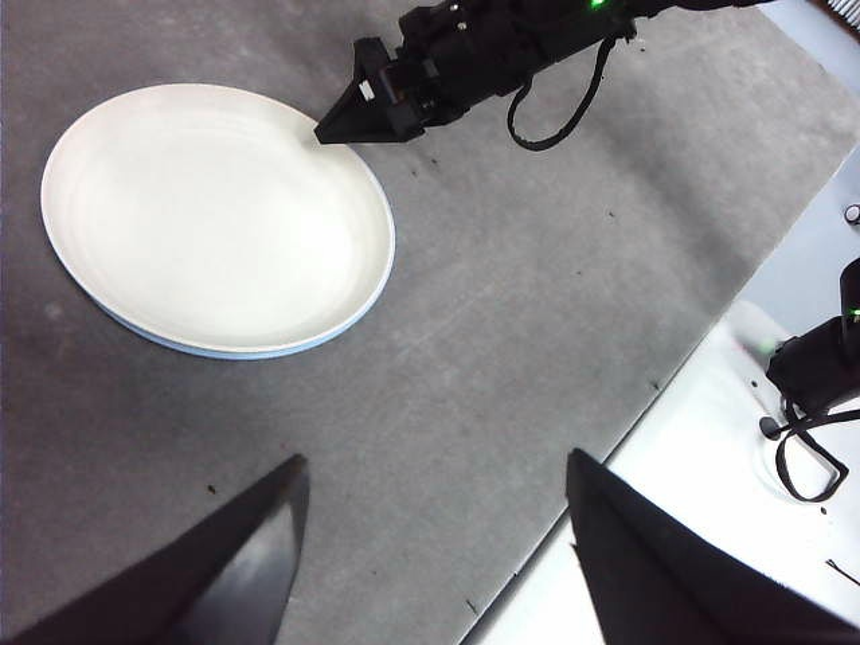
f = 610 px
Right now, the blue plate at column 176, row 344 is 271 mm from the gripper tips.
The axial distance from the jaws to the stacked white plate at column 217, row 217 is 294 mm.
In the photo, the stacked white plate at column 217, row 217 is found to the left of the gripper.
